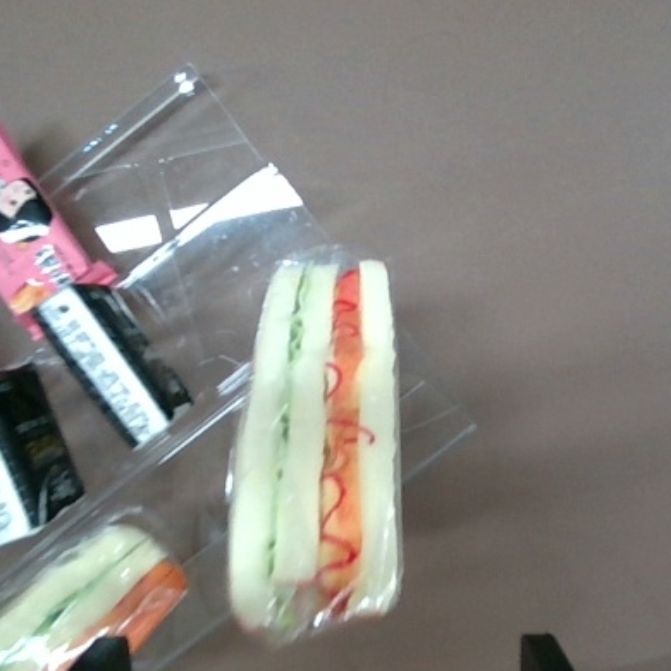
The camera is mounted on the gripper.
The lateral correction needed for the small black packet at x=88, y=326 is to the left.
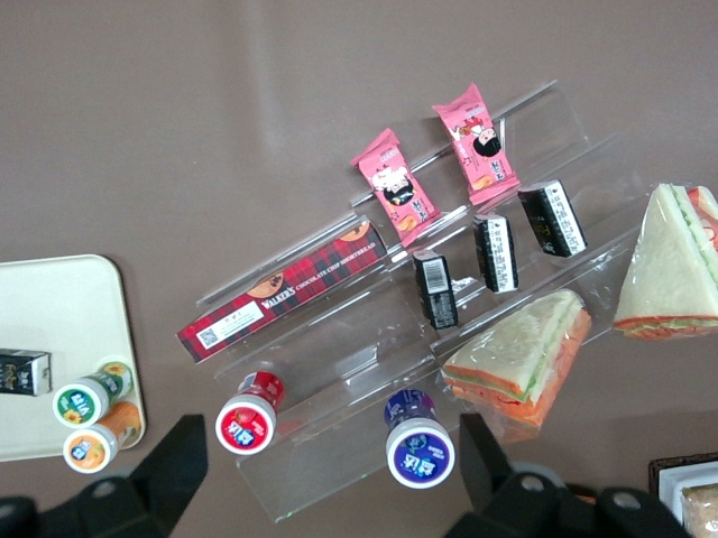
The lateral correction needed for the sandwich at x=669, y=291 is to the right.
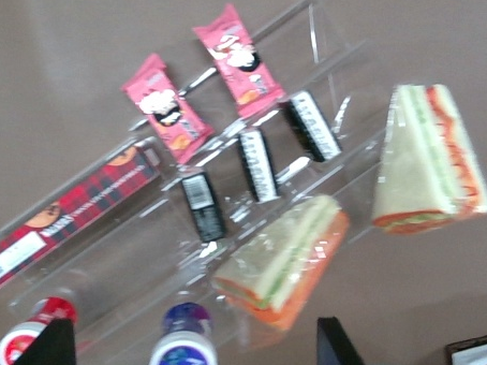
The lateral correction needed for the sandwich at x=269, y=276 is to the right.
